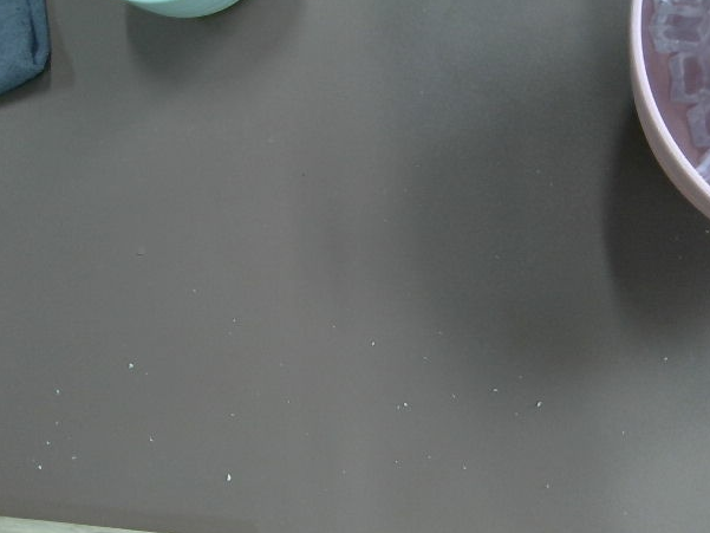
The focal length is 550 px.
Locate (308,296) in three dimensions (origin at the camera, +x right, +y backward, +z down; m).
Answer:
(-0.028, -0.335, 0.018)

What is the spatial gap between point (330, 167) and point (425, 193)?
0.204 feet

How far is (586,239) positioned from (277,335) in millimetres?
188

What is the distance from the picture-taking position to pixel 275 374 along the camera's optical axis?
337mm

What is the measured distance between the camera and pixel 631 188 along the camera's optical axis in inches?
11.39

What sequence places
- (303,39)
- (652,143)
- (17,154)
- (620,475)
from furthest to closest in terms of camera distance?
(17,154) > (303,39) > (620,475) > (652,143)

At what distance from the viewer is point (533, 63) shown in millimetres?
309

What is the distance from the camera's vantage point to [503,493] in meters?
0.295

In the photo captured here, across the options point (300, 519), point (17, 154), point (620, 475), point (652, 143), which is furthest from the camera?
point (17, 154)

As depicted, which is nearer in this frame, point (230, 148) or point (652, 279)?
point (652, 279)

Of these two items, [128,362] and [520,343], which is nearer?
[520,343]

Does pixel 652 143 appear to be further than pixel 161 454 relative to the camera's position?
No

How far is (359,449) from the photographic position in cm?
31.9

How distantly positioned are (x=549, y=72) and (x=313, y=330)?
20.1 cm

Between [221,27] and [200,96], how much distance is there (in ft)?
0.157

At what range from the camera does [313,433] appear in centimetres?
32.7

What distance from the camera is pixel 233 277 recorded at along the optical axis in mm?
350

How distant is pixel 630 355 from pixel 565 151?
114mm

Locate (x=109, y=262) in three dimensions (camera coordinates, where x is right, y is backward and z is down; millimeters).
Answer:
(-169, -377, -2)

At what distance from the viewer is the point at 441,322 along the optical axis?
12.26 inches

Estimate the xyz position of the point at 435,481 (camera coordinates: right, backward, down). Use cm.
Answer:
(4.5, -30.6, 12.1)

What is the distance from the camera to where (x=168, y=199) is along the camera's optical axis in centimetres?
36.8

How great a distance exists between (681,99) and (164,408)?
13.58 inches
